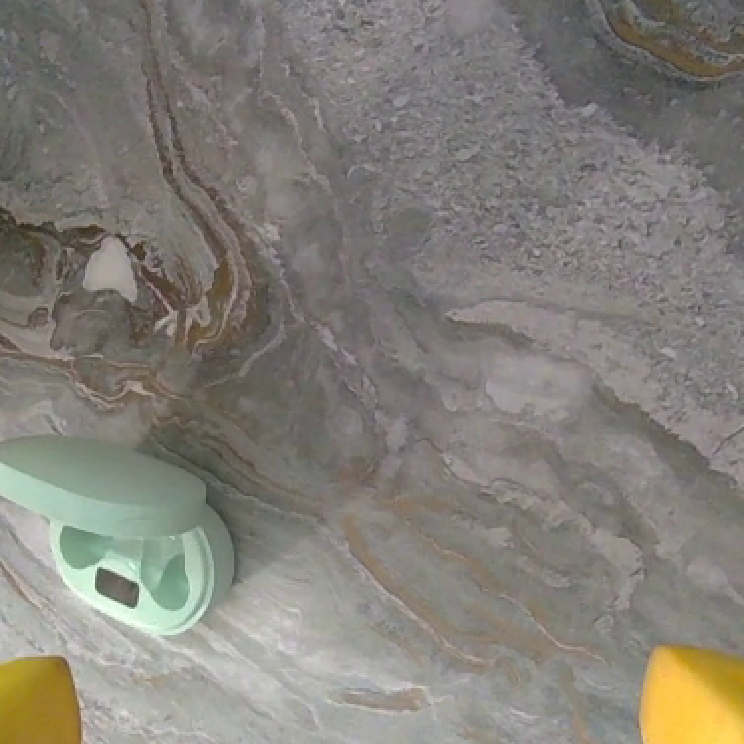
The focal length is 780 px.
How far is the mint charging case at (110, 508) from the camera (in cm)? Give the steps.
True size ≈ 6.5 cm
Endpoints: (38, 436), (209, 607)
Size in pixels = √((209 − 38)² + (607 − 436)²) = 242 px
Depth = focal length × true size ÷ size in pixels = 780 × 6.5 ÷ 242 = 21.0 cm
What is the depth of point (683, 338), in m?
0.17
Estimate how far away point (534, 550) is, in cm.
18.7
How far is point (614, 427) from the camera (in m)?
0.18
